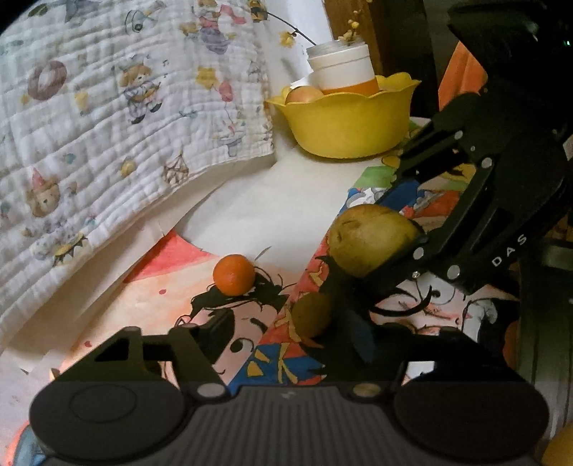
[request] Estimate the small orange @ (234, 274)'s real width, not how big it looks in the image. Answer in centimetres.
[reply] Approximately 3.4 centimetres.
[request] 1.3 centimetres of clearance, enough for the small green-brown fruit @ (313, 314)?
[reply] no
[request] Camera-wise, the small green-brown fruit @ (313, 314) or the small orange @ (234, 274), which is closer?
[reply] The nearer one is the small green-brown fruit.
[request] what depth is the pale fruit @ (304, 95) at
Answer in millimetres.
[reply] Depth: 298 millimetres.
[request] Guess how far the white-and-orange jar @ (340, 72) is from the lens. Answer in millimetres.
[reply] I'd estimate 271 millimetres.
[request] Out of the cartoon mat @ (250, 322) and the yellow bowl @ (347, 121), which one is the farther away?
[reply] I think the yellow bowl.
